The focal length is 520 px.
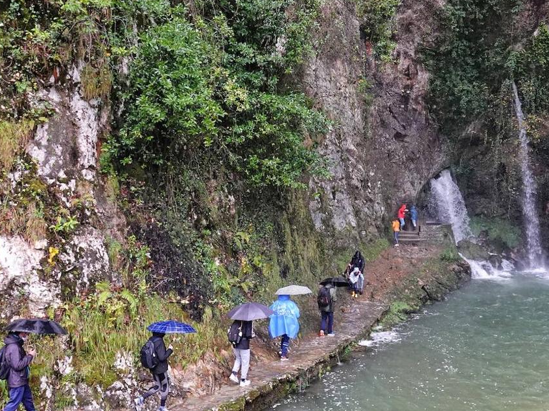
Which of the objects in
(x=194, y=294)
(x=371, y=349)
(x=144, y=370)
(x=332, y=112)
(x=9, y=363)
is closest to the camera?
(x=9, y=363)

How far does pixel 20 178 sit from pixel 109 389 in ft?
11.6

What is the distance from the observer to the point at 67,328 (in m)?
7.87

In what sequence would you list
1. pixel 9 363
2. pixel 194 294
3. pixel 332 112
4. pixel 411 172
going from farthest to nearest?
1. pixel 411 172
2. pixel 332 112
3. pixel 194 294
4. pixel 9 363

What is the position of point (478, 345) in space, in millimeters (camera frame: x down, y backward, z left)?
(3385, -12131, -4927)

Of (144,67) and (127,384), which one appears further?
(144,67)

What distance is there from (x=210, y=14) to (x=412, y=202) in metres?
14.2

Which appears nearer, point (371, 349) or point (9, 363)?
point (9, 363)

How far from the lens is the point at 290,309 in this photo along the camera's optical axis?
10042 mm

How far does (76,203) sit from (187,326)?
287 centimetres

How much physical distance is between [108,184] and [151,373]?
3.48 metres

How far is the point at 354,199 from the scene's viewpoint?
19.6 m

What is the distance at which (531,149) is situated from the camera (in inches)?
968

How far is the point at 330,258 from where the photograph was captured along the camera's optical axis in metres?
16.4

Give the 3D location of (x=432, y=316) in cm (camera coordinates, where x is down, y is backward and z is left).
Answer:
(336, -1531, -478)

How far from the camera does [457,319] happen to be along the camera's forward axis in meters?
14.8

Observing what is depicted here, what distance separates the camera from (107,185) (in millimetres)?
9420

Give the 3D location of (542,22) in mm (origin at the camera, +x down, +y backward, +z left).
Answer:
(-8261, -22343, -12093)

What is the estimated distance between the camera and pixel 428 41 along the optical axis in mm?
23491

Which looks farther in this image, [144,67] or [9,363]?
[144,67]

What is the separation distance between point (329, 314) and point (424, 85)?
1560 centimetres

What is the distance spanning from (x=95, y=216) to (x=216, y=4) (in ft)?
21.2

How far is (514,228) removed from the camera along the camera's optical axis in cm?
2509
